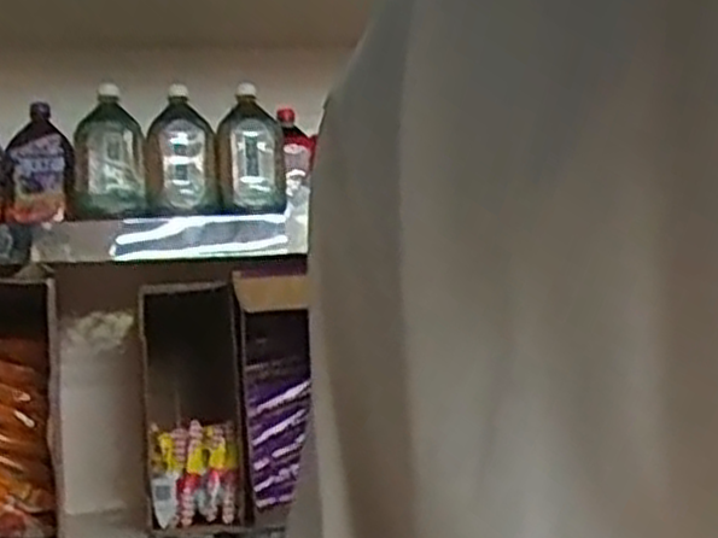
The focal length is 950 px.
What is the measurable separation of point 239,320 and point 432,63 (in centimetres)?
104.1

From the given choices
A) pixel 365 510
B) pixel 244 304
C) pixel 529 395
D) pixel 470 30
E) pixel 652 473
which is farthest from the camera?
pixel 244 304

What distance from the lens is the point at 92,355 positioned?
1.677 m

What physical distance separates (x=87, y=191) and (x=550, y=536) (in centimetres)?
122.0

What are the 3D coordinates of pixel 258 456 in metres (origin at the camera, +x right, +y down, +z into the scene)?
(-0.148, 0.277, 1.401)

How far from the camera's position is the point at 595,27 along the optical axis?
22.1 cm

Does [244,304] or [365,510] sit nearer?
[365,510]

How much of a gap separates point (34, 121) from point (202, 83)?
0.881 ft

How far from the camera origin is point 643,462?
192mm

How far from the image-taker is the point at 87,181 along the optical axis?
133.8 cm

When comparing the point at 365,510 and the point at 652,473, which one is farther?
the point at 365,510

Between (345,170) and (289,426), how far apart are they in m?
1.185

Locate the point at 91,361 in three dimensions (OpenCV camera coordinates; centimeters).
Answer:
(-47.7, 16.4, 167.9)

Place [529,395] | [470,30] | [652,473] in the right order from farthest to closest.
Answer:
1. [470,30]
2. [529,395]
3. [652,473]

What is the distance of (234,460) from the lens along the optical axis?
1296 millimetres

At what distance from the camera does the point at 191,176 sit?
1.360m

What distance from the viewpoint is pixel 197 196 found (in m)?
1.356

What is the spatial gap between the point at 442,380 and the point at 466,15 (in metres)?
0.098

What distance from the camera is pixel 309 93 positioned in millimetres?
1598

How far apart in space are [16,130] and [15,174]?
0.088 m

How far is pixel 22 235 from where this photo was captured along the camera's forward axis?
1.373m

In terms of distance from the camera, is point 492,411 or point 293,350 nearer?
point 492,411

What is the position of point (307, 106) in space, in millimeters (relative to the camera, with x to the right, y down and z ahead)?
(-87, -273, 1599)
